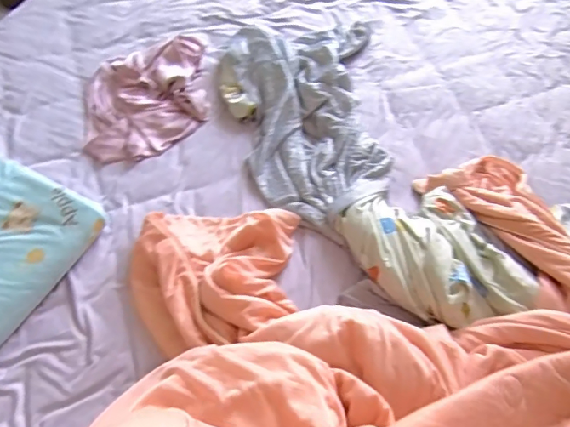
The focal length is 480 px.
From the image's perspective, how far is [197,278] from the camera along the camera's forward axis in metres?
0.850

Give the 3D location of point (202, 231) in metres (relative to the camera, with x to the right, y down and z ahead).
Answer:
(-0.161, 0.036, 0.938)

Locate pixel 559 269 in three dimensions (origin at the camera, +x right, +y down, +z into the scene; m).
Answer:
(0.482, 0.098, 0.842)

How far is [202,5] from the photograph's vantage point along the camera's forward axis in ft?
4.563

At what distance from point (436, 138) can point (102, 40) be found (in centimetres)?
91.5

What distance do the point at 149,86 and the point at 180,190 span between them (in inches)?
12.50

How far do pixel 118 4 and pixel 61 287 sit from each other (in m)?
0.890

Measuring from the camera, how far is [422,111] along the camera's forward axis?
1175 mm

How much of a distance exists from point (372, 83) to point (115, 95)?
0.634 m

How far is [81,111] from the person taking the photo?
3.714 ft

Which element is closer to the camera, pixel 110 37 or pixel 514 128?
pixel 514 128

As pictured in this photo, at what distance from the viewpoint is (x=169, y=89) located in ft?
3.784

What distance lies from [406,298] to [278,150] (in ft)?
1.392

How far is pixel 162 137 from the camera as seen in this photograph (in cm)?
108.5

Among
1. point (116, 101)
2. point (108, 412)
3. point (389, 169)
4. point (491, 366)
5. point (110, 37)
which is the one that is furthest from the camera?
point (110, 37)

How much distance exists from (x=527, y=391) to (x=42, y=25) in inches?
56.25

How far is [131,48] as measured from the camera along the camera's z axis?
1.297 meters

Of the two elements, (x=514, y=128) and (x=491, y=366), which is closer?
(x=491, y=366)

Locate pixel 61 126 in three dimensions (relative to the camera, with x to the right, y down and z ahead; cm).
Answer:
(-51.3, -20.0, 110.2)

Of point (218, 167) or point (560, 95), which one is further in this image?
point (560, 95)

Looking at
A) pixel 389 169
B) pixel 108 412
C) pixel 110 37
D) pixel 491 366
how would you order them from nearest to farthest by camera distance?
pixel 108 412 → pixel 491 366 → pixel 389 169 → pixel 110 37

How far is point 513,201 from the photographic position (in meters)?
0.962

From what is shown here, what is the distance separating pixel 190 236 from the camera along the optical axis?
92.2 cm
